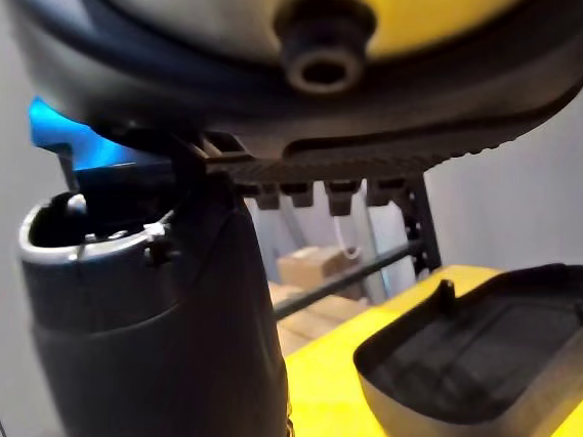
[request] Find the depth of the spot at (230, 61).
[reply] 51 millimetres
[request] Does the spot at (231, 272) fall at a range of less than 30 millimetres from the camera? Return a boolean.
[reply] False
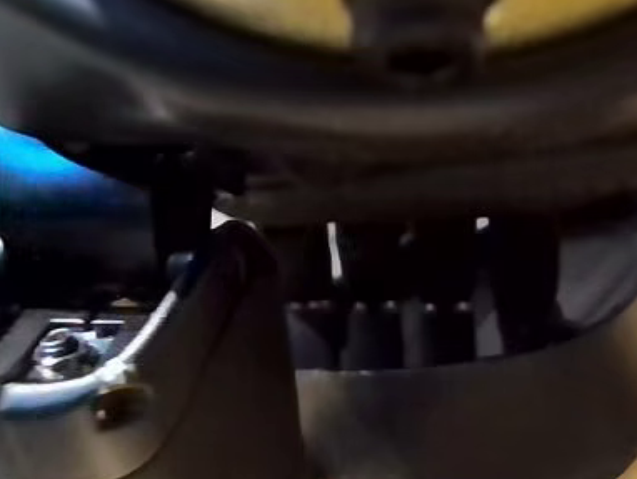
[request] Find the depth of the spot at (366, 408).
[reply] 96 millimetres
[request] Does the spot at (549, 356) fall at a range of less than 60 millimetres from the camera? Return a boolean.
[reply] False
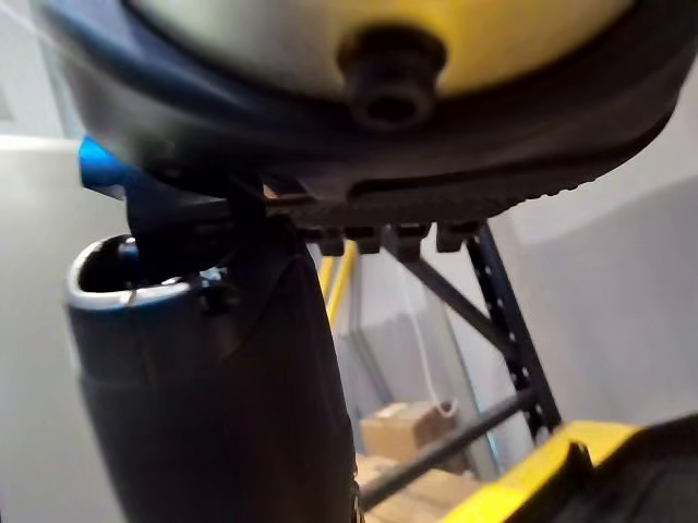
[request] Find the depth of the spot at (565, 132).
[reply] 51 millimetres
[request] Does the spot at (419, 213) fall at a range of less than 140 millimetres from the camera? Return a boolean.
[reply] True
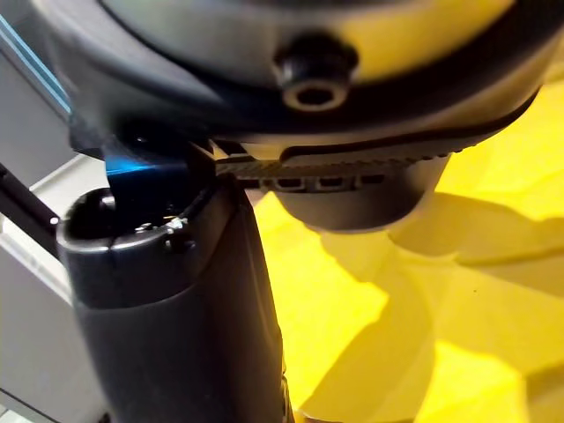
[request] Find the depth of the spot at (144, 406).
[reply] 56 millimetres
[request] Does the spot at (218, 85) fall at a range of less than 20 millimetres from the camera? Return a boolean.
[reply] False
